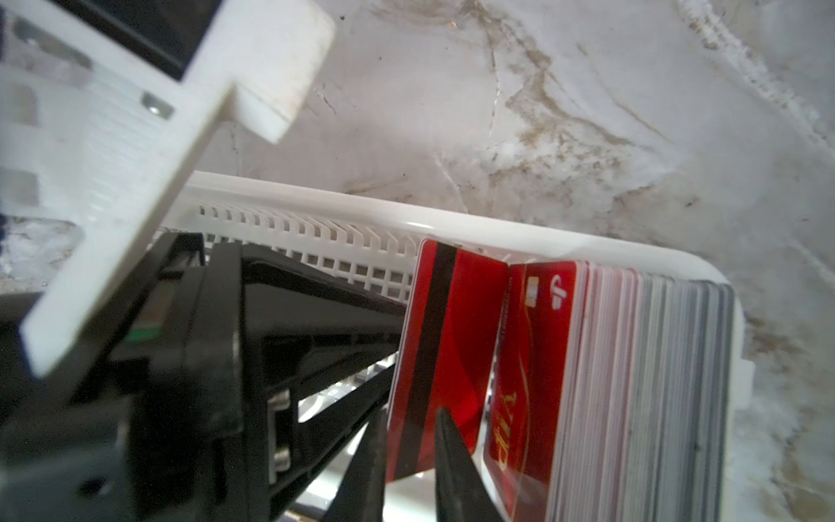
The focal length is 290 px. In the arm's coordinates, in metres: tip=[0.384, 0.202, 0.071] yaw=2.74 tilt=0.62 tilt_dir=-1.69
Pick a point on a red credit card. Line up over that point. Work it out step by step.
Red credit card: pixel (448, 345)
Spot straight below the gripper: (413, 426)
Gap right in the picture ≈ 0.011 m
Gap up in the picture ≈ 0.024 m
Picture right, in the arm's axes = (cos(yaw), sin(yaw)) = (cos(2.74), sin(2.74)) = (-0.920, 0.391)
Picture up, in the arm's axes = (-sin(yaw), cos(yaw)) = (-0.391, -0.920)
Move = gap right · picture right + gap up · picture up = 0.011 · (-0.920, 0.391) + 0.024 · (-0.391, -0.920) = (-0.020, -0.018) m
New position = tip + move = (0.384, 0.202) + (-0.020, -0.018) = (0.364, 0.184) m
Distance to move = √((-0.020)² + (-0.018)²) = 0.027 m
Lined up already (within 0.02 m)? 0.027 ≥ 0.02, so no
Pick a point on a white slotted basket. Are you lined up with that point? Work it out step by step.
White slotted basket: pixel (355, 236)
Spot straight below the gripper: (413, 426)
Gap right in the picture ≈ -0.041 m
Gap up in the picture ≈ 0.069 m
Picture right, in the arm's axes = (cos(yaw), sin(yaw)) = (cos(2.74), sin(2.74)) = (-0.920, 0.391)
Picture up, in the arm's axes = (-sin(yaw), cos(yaw)) = (-0.391, -0.920)
Move = gap right · picture right + gap up · picture up = -0.041 · (-0.920, 0.391) + 0.069 · (-0.391, -0.920) = (0.011, -0.080) m
New position = tip + move = (0.384, 0.202) + (0.011, -0.080) = (0.395, 0.122) m
Distance to move = √(0.011² + (-0.080)²) = 0.081 m
Lined up (within 0.02 m)? 0.081 ≥ 0.02, so no
